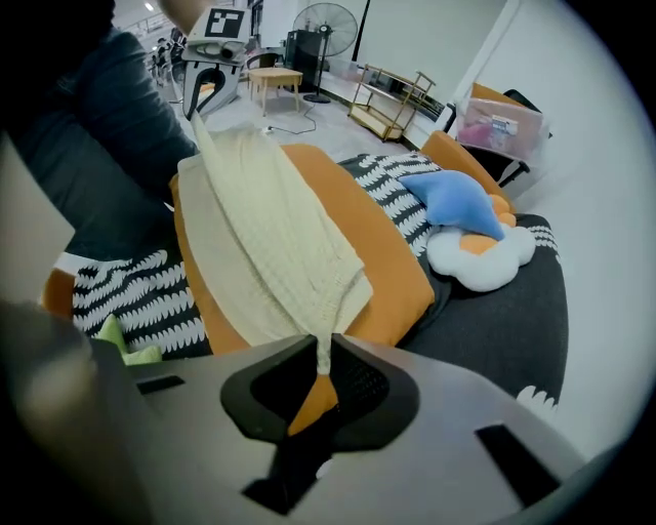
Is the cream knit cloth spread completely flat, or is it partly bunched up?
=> Partly bunched up
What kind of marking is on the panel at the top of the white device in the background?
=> A black and white square marker
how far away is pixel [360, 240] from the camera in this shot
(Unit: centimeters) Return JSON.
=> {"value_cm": 26.0}
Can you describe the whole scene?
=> A gripper is holding one end of a cream knit cloth that lies across an orange cushion on a dark sofa or bed with black and white patterned fabric. A blue star plush and a white cloud-shaped cushion sit to the right, and a person in dark clothes is at the left. Behind them is a room with a standing fan, a small wooden table and a gold-coloured rack.
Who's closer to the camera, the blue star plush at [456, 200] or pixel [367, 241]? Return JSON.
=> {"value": "pixel [367, 241]"}
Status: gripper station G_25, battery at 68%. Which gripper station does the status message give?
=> The status message gives gripper station G_25.
